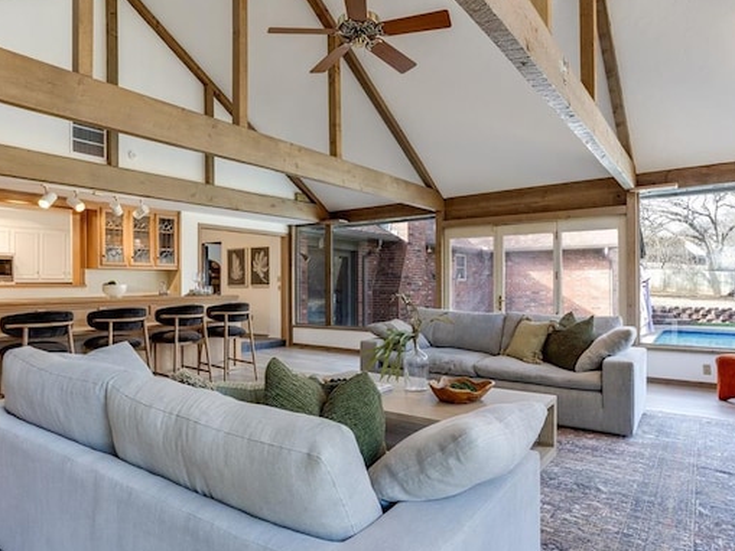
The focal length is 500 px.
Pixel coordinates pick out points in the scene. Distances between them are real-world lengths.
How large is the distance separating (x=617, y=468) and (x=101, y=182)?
5.37 m

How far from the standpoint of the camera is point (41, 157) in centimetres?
471

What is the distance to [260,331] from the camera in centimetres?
933

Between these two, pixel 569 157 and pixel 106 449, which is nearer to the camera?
pixel 106 449

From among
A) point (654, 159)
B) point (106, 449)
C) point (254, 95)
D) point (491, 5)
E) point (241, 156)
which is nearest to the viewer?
point (106, 449)

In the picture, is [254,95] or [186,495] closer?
[186,495]

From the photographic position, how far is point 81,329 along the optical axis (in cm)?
467

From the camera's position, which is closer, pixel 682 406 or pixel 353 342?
pixel 682 406

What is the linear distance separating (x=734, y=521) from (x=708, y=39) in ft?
12.6

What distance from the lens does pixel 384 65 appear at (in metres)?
5.66

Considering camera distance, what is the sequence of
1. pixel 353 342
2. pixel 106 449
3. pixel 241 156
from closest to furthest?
1. pixel 106 449
2. pixel 241 156
3. pixel 353 342

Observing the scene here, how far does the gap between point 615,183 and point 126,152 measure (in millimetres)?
5857

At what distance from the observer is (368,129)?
21.8ft

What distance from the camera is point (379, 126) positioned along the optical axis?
6.57 m

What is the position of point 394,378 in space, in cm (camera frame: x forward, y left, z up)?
(360, -19, -75)

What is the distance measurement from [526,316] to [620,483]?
218cm

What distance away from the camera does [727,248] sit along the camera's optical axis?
5648 millimetres

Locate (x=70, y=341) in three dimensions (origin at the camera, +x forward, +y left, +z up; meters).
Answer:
(4.27, 2.66, -0.59)

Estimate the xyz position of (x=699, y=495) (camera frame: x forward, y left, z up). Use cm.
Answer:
(277, -180, -120)

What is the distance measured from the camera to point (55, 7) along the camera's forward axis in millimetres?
5112

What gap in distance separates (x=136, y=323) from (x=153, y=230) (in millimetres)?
2680

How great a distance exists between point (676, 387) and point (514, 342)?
2.30m

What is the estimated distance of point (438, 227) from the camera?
7.32 metres
